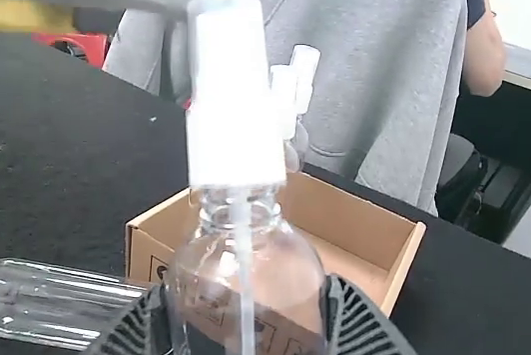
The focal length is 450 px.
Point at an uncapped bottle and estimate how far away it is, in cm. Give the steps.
Location: (43, 301)
Opposite edges: (34, 343), (47, 265)
Size in the image = √((47 - 34)² + (343 - 265)²) = 79 px
Actual size ≈ 4.1 cm
Depth = focal length × actual size / size in the image = 450 × 4.1 / 79 = 23.4 cm
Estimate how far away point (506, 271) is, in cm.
39.7
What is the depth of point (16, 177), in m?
0.35
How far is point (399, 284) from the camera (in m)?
0.28
